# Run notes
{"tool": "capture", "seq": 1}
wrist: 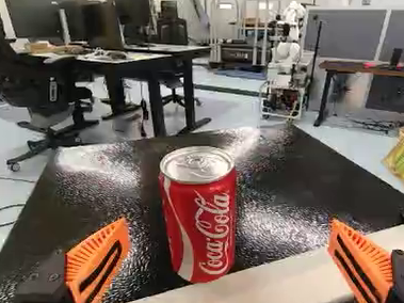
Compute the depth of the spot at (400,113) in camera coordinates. 2.81 metres.
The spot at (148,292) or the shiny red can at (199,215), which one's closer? The shiny red can at (199,215).
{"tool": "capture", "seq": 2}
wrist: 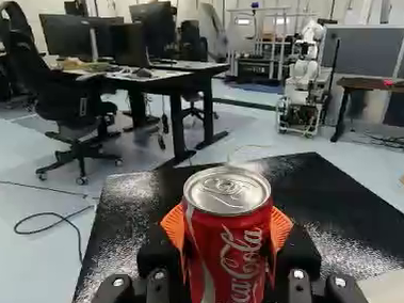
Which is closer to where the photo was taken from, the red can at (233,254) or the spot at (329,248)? The red can at (233,254).
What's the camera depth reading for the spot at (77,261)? 1.33 metres.
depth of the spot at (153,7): 2.32 metres.
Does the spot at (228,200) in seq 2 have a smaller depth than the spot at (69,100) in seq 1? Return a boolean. True
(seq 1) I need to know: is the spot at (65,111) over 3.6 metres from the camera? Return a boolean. False
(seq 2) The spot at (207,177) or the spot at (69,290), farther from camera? The spot at (69,290).
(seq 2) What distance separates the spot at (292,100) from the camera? 3.04 metres.
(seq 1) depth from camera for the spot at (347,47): 2.96 metres.
